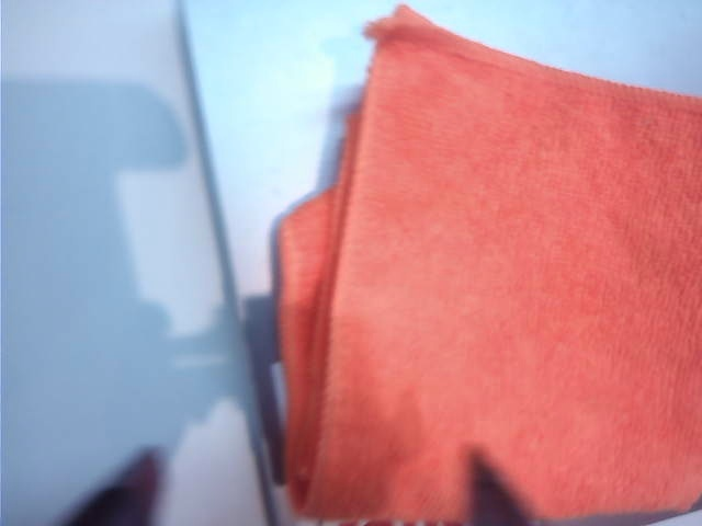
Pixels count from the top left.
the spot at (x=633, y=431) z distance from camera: 0.18 m
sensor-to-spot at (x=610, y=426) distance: 0.18 m
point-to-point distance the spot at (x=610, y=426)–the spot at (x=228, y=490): 0.14 m
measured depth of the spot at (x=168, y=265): 0.18 m
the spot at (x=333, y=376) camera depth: 0.15 m
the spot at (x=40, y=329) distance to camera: 0.18 m
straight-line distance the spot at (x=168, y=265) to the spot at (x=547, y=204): 0.14 m
